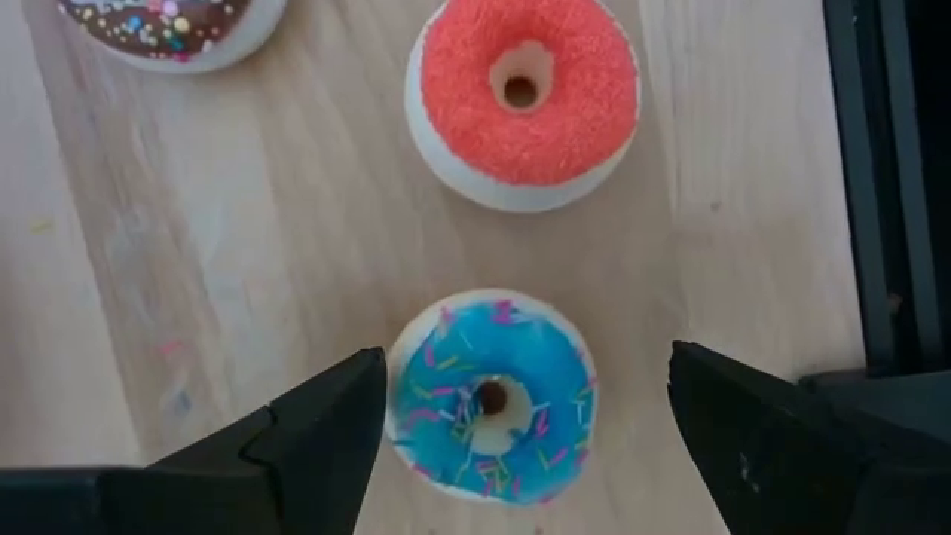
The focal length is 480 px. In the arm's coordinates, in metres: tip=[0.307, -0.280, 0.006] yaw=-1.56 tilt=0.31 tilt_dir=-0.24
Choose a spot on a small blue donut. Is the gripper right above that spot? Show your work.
Small blue donut: pixel (491, 400)
Going straight down, the gripper lands at: (523, 356)
Gap right in the picture ~ -0.007 m
Gap up in the picture ~ -0.010 m
Picture right, in the arm's axes = (cos(yaw), sin(yaw)) = (cos(-1.56), sin(-1.56)) = (0.011, -1.000)
Picture up, in the arm's axes = (-sin(yaw), cos(yaw)) = (1.000, 0.011)
Move = gap right * picture right + gap up * picture up = -0.007 * (0.011, -1.000) + (-0.010) * (1.000, 0.011) = (-0.010, 0.007) m
Target = tip + move = (0.307, -0.280) + (-0.010, 0.007) = (0.297, -0.273) m
Distance to move = sqrt((-0.010)**2 + 0.007**2) = 0.012 m
Lined up (within 0.02 m)? 0.012 < 0.02, so yes
